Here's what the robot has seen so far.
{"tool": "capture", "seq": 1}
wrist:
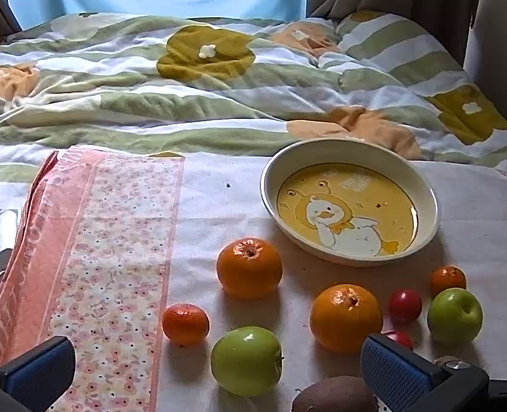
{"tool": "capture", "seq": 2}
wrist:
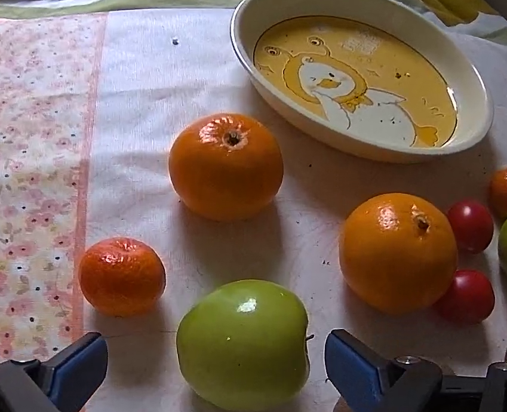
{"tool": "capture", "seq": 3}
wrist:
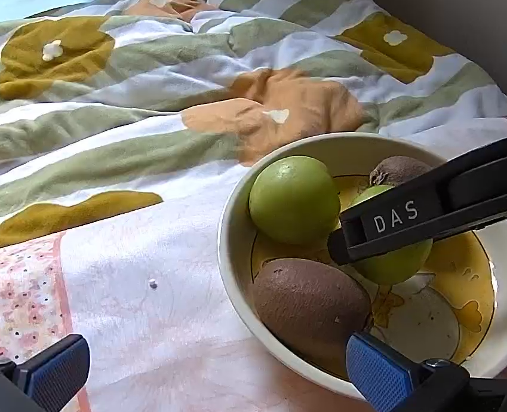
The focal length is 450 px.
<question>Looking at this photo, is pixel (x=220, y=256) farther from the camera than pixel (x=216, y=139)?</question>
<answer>no</answer>
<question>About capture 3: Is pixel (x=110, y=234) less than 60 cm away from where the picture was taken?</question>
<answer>yes</answer>
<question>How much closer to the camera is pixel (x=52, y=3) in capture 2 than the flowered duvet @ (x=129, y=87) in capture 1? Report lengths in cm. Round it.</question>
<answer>41</answer>
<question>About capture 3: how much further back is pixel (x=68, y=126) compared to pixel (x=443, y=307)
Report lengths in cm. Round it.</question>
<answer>42</answer>
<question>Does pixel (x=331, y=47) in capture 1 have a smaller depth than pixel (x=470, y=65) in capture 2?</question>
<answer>no</answer>
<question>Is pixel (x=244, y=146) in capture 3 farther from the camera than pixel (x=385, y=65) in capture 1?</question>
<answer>no</answer>
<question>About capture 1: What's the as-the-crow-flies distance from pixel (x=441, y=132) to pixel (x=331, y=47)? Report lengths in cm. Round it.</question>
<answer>51</answer>
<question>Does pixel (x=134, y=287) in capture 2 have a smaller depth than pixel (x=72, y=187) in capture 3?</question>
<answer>yes</answer>
